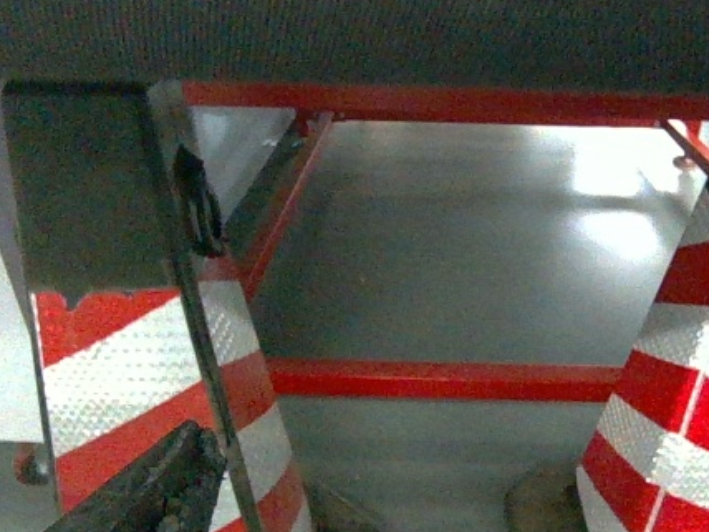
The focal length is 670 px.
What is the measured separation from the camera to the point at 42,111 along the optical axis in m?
0.438

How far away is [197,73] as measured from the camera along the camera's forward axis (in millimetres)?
155

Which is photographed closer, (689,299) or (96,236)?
(96,236)

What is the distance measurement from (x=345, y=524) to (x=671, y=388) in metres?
0.442

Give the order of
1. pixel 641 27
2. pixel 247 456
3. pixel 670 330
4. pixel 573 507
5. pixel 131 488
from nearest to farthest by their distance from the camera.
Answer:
pixel 131 488 < pixel 641 27 < pixel 247 456 < pixel 670 330 < pixel 573 507

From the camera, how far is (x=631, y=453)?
66.1 centimetres

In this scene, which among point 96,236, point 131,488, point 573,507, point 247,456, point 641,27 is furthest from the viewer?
point 573,507

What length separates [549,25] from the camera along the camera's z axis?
0.131 meters

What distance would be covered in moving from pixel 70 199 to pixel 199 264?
0.090m

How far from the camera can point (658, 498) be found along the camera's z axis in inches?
24.11

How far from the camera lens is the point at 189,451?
99 millimetres

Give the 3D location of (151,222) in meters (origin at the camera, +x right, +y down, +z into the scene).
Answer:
(-0.132, -0.028, 0.465)

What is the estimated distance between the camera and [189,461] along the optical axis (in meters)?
0.098

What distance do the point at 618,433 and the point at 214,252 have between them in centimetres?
47.0

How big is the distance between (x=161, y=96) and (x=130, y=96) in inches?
1.32

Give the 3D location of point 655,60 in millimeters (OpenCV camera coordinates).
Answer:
(63, -43, 136)

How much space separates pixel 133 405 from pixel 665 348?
476 millimetres

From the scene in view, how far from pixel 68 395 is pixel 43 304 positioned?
7.3cm

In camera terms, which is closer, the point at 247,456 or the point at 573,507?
the point at 247,456

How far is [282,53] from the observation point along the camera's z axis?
0.146 metres

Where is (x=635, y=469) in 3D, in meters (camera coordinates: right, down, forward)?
(0.285, 0.208, 0.647)

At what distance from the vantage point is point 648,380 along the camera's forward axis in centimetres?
64.5

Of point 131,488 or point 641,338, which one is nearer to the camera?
point 131,488
